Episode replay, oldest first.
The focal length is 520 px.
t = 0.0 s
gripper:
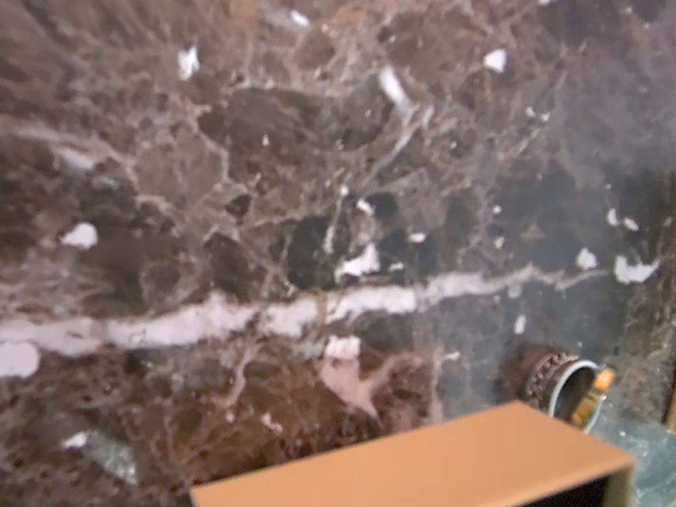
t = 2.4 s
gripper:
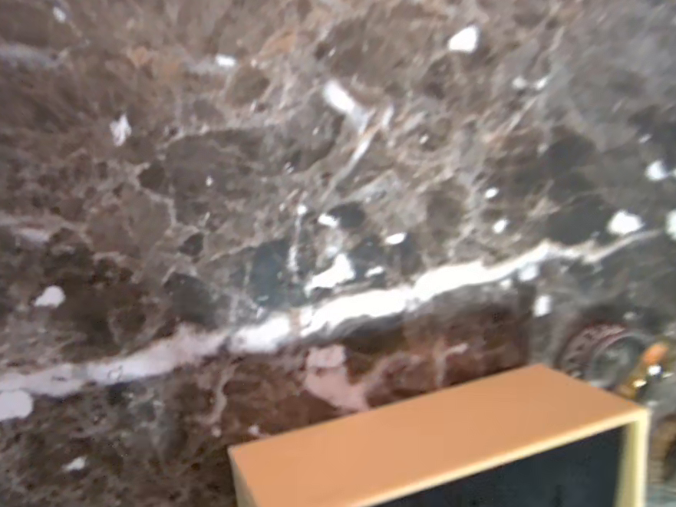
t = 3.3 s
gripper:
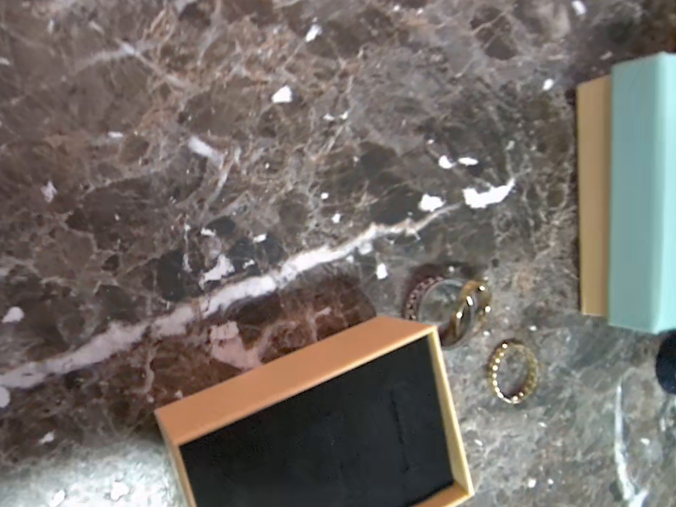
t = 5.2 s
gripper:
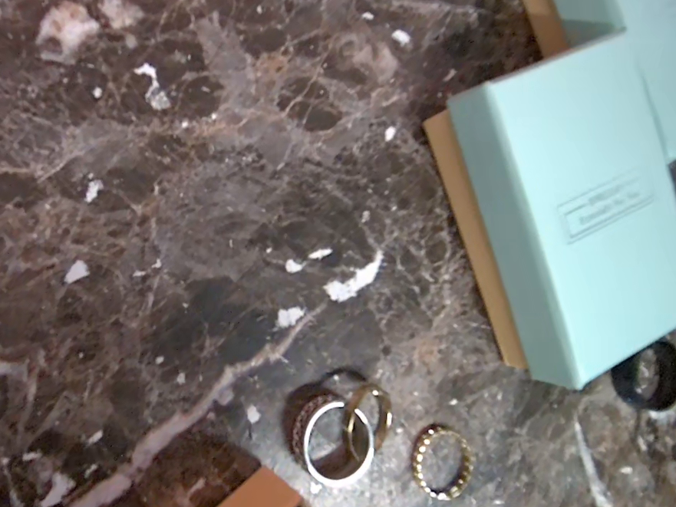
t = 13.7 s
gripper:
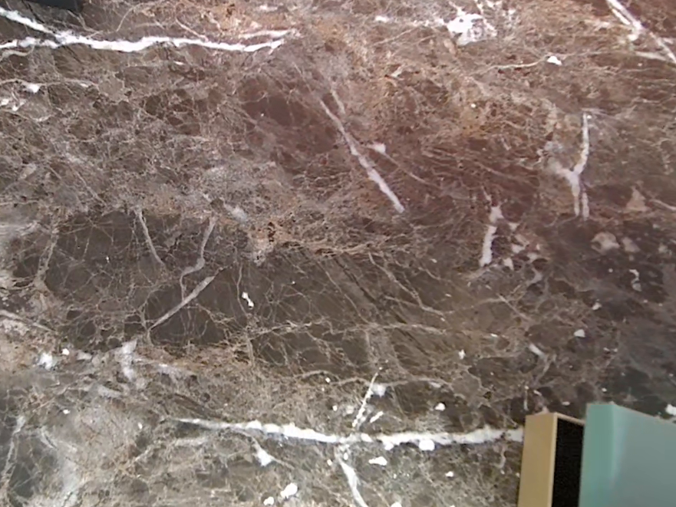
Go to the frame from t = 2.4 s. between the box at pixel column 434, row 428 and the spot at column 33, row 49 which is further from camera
The box at pixel column 434, row 428

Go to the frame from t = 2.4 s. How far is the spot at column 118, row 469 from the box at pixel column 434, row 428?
0.063 m

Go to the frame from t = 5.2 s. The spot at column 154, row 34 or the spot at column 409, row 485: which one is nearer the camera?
The spot at column 154, row 34

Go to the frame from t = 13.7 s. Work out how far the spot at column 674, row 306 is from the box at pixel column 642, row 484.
0.147 m

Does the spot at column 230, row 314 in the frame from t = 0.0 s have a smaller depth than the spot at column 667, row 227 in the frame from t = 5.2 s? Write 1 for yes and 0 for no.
1

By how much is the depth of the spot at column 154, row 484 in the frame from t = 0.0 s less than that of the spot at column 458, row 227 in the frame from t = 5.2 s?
0.090 m

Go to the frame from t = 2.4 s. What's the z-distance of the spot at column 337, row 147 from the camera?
0.107 m

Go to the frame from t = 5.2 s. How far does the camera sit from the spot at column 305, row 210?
0.153 m

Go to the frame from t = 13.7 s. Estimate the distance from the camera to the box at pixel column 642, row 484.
0.247 m

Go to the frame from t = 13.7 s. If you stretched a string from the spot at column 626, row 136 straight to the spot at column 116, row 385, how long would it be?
0.355 m

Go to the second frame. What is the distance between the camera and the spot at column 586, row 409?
0.113 m

